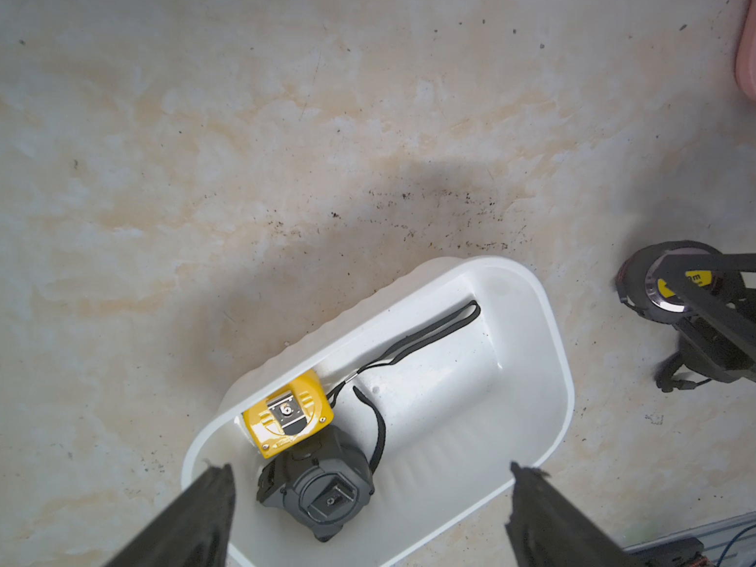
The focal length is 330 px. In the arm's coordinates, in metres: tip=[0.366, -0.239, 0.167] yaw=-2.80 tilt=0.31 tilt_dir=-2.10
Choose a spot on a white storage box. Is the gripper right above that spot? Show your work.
White storage box: at (473, 401)
Going straight down, the gripper lands at: (310, 308)
Error right in the image ≈ 0.137 m
Error up in the image ≈ -0.090 m
Image right, in the arm's axes = (cos(yaw), sin(yaw)) = (cos(-2.80), sin(-2.80)) = (-0.942, -0.335)
Image up, in the arm's axes = (-sin(yaw), cos(yaw)) = (0.335, -0.942)
Move = error right * image right + error up * image up = 0.137 * (-0.942, -0.335) + (-0.090) * (0.335, -0.942) = (-0.159, 0.039) m
Goal = tip + move = (0.366, -0.239) + (-0.159, 0.039) = (0.207, -0.200) m
Distance to move = sqrt((-0.159)^2 + 0.039^2) = 0.164 m
Lined up (within 0.02 m)? 0.164 >= 0.02, so no
